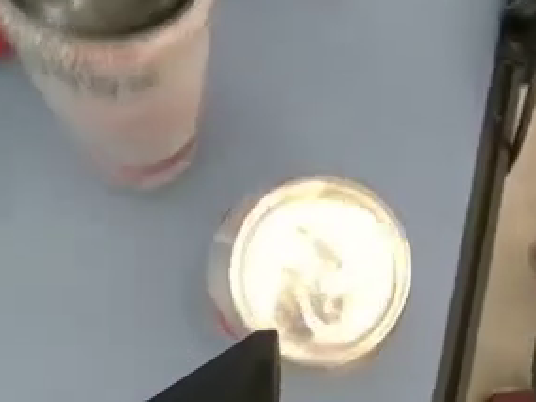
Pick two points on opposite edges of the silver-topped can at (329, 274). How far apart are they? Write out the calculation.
Physical size ≈ 6.2 cm
Opposite edges: (222, 223), (402, 310)
Size in the image = √((402 - 222)² + (310 - 223)²) = 200 px
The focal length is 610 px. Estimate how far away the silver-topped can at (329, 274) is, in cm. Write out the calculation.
Depth = focal length × physical size / size in the image = 610 × 6.2 / 200 = 18.9 cm
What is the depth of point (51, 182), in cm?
28.2
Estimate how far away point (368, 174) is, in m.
0.324
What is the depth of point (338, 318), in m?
0.185
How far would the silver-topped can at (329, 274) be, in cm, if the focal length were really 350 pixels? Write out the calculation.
Depth = focal length × physical size / size in the image = 350 × 6.2 / 200 = 10.8 cm
